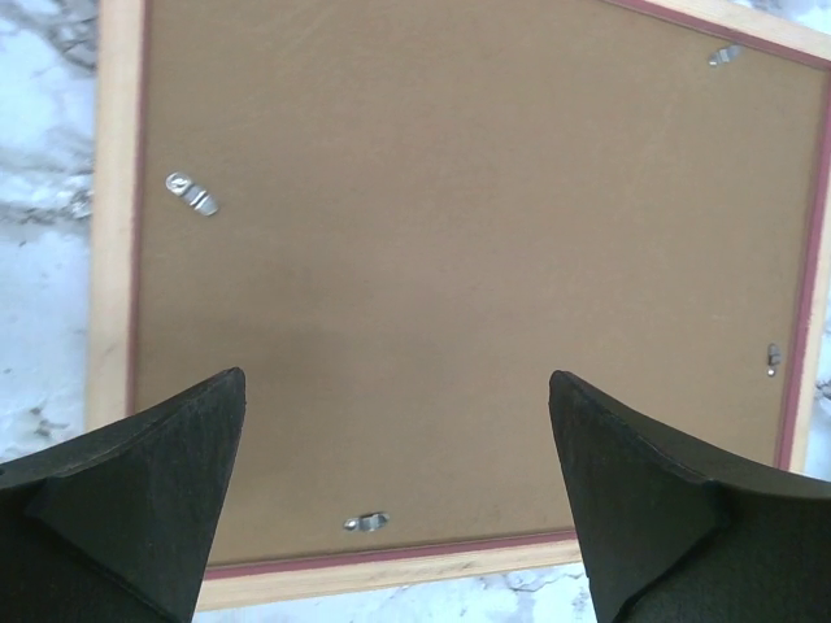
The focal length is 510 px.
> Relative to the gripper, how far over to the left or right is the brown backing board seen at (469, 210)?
right 3.3cm
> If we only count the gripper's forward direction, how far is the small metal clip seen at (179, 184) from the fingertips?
about 10.4cm
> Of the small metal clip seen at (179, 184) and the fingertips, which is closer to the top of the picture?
the small metal clip seen at (179, 184)
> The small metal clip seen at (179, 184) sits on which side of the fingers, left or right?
left
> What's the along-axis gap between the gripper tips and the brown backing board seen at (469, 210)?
about 13.2cm
